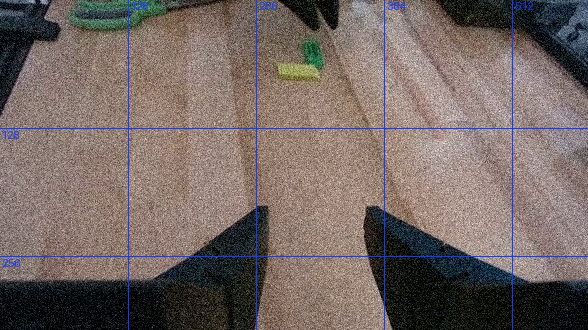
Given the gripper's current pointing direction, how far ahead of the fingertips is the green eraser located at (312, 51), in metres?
0.298
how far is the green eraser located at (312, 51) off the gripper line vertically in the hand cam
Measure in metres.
0.061 up
